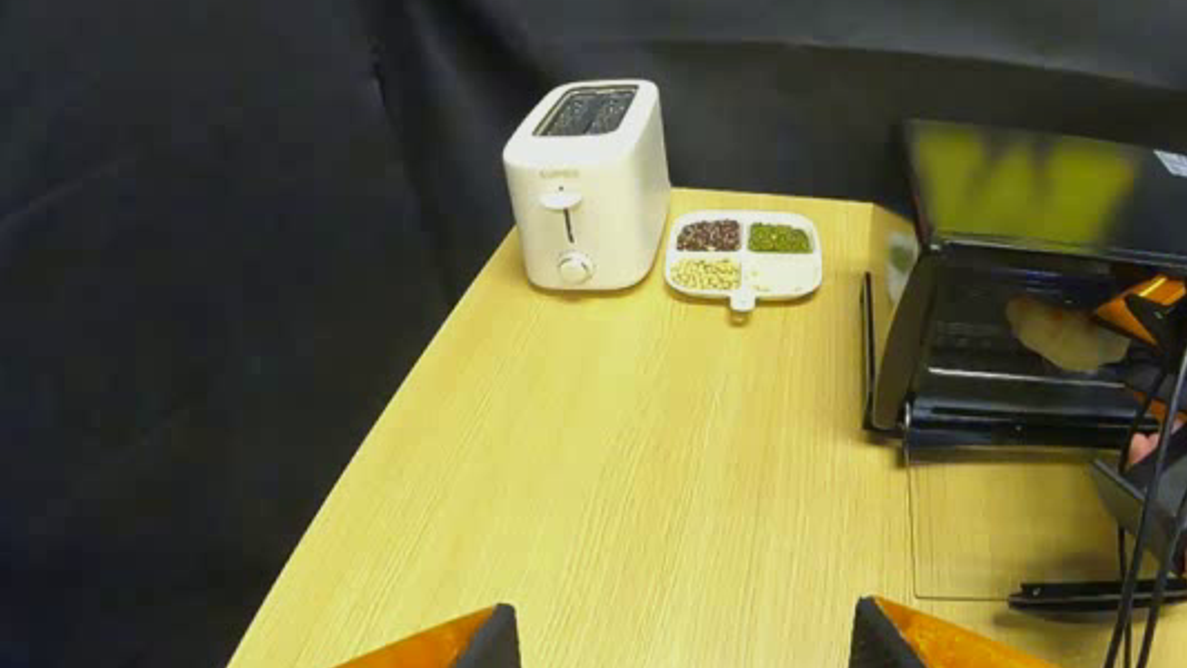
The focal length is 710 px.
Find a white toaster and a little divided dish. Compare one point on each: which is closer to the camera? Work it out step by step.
White toaster: at (582, 154), depth ≈ 55.3 cm
Little divided dish: at (740, 254), depth ≈ 67.1 cm
Depths: 55.3 < 67.1
Answer: white toaster
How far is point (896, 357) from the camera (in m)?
0.44
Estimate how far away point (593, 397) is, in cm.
53.4
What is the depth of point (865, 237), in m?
0.72
